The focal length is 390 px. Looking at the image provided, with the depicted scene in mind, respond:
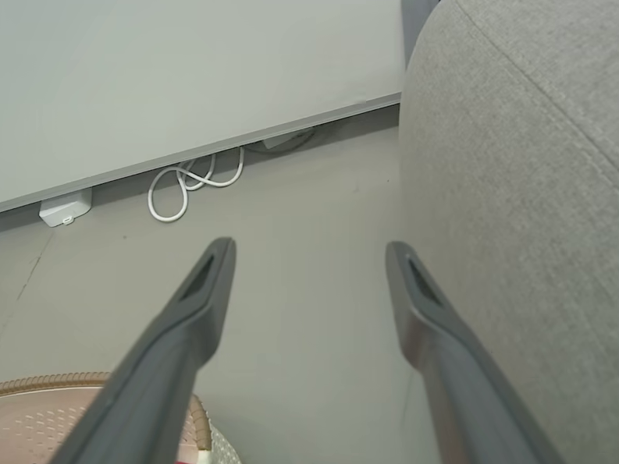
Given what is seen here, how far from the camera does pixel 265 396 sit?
44.8 cm

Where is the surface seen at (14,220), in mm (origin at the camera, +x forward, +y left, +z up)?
(817, 641, 26)

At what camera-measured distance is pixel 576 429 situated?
0.414 feet

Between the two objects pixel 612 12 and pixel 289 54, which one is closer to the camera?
pixel 612 12

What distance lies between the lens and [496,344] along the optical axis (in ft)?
0.60

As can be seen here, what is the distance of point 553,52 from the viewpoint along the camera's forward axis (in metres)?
0.17

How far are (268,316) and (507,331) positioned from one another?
0.39 metres

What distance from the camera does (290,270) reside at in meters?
0.56

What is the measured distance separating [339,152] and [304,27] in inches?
8.92

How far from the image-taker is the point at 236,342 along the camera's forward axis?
0.50m

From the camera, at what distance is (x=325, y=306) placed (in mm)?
508

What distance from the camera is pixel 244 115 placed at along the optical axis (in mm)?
648

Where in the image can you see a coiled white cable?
[190, 188]

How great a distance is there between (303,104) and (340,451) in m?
0.51

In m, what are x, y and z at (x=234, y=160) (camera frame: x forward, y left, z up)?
(0.762, 0.150, 0.143)

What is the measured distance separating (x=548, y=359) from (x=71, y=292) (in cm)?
69.5

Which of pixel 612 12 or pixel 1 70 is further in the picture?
pixel 1 70

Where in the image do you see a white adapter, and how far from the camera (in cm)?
[64, 207], 75.1 cm

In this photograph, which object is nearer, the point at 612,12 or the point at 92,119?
the point at 612,12
